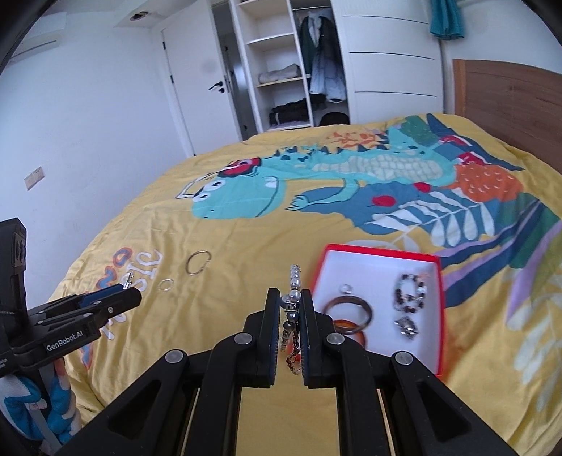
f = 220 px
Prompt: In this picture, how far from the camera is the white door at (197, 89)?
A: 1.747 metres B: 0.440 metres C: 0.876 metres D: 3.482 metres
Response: A

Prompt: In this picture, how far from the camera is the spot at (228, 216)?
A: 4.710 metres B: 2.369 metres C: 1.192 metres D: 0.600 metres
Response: D

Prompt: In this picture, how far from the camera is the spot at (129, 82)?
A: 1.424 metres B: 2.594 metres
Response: A

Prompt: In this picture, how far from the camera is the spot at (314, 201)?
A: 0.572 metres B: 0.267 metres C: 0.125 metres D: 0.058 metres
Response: A

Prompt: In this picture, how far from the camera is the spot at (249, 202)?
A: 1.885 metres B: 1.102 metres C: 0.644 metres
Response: C

